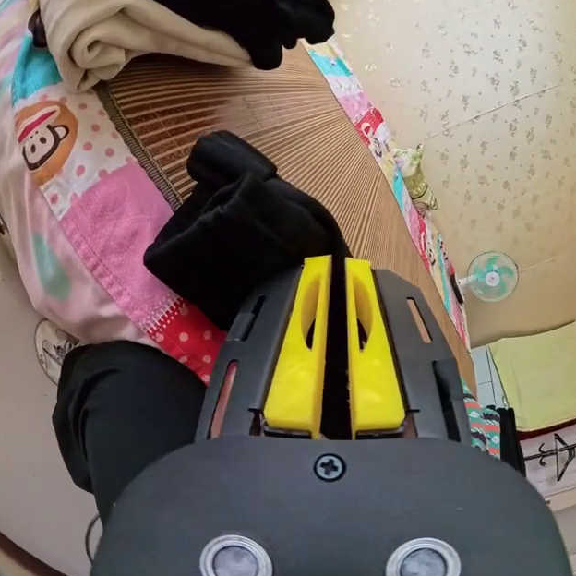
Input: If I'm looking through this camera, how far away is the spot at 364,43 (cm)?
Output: 128.8 cm.
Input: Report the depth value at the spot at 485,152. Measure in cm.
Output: 140.7 cm.
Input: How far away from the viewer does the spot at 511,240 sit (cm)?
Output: 171.6 cm.
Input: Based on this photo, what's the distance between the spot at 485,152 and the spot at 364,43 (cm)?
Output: 125.7 cm.
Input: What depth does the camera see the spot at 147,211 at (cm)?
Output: 25.4 cm.
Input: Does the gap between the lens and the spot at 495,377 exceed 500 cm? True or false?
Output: False.
